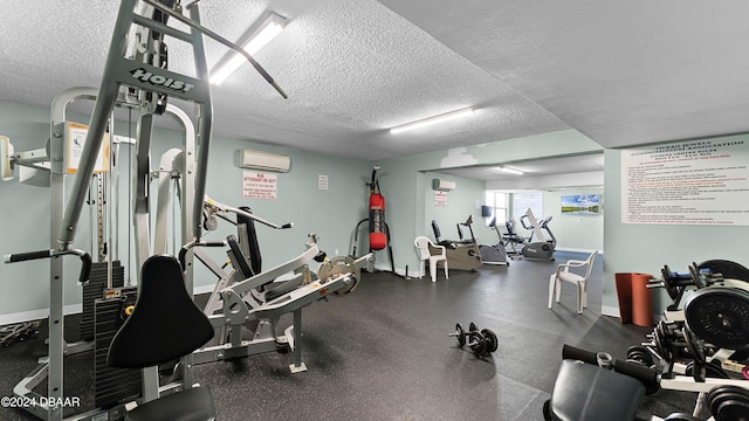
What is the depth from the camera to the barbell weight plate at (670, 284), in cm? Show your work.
Opposite edges: (665, 264), (674, 300)
Actual span across the view ≈ 25.3 cm
Span in the image = √((674 − 665)² + (300 − 264)²) = 37 px
Focal length ≈ 300 px
Distance from the camera = focal length × actual span / span in the image = 300 × 25.3 / 37 = 205.1 cm
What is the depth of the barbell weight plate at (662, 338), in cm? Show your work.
Opposite edges: (660, 320), (667, 361)
Actual span across the view ≈ 27.9 cm
Span in the image = √((667 − 660)² + (361 − 320)²) = 42 px
Distance from the camera = focal length × actual span / span in the image = 300 × 27.9 / 42 = 199.3 cm
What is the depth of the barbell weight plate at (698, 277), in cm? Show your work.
Opposite edges: (692, 262), (703, 287)
Actual span across the view ≈ 17.3 cm
Span in the image = √((703 − 692)² + (287 − 262)²) = 27 px
Distance from the camera = focal length × actual span / span in the image = 300 × 17.3 / 27 = 192.2 cm
